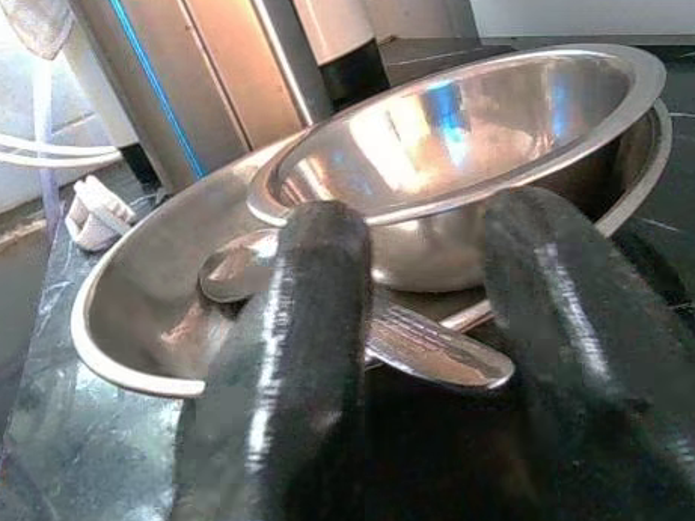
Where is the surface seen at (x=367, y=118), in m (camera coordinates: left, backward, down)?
(-0.007, -0.218, -0.052)

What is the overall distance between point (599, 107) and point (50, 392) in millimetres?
208

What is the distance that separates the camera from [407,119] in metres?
0.22

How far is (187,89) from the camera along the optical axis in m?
0.31

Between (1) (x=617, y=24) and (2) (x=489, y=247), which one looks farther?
(1) (x=617, y=24)

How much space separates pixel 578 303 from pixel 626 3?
0.40 m

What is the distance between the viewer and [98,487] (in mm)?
166

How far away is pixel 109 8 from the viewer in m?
0.29

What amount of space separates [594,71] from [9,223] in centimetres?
48.2

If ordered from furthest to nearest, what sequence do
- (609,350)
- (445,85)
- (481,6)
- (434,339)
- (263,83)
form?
(481,6)
(263,83)
(445,85)
(434,339)
(609,350)

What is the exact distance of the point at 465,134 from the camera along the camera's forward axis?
0.685ft

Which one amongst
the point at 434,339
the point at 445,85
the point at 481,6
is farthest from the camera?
the point at 481,6

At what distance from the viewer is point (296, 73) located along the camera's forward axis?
32.1 centimetres

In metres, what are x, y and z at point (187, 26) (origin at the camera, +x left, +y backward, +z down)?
(0.080, -0.297, -0.118)

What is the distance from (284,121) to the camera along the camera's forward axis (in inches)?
12.78

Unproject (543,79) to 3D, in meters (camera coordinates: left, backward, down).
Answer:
(-0.064, -0.192, -0.060)

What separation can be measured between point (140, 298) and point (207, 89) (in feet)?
0.46

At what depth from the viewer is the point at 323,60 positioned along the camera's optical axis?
387mm

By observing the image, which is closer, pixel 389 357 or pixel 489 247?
pixel 489 247

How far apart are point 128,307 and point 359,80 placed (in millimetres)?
280

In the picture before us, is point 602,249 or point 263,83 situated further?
point 263,83

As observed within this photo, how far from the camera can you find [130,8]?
293mm

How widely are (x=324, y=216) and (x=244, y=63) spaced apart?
24.6 centimetres
